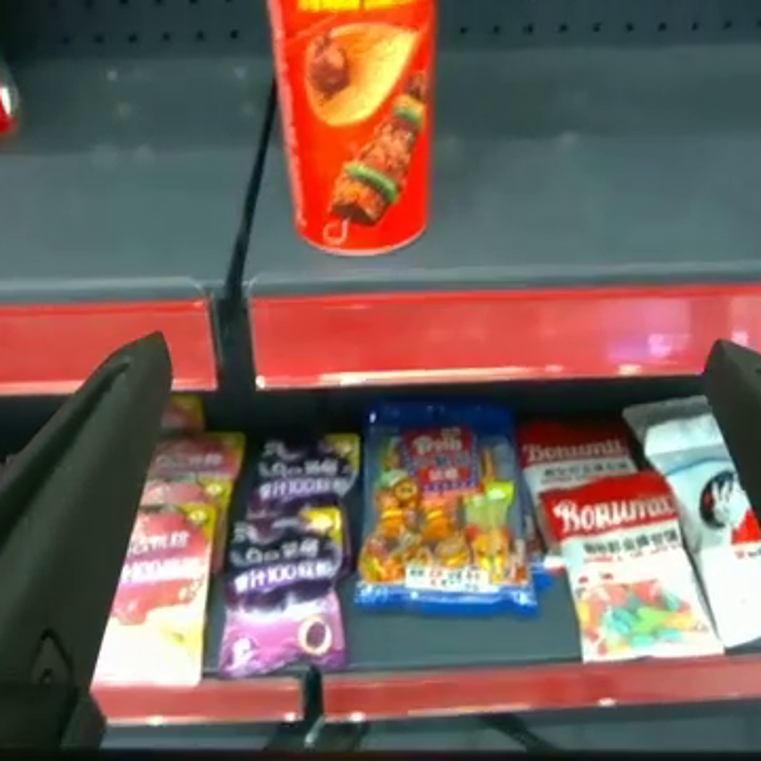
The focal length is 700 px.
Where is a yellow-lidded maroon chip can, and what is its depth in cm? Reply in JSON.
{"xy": [351, 43], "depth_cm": 25.7}
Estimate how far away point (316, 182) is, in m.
0.299
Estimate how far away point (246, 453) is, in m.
0.742
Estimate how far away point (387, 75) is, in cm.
26.6
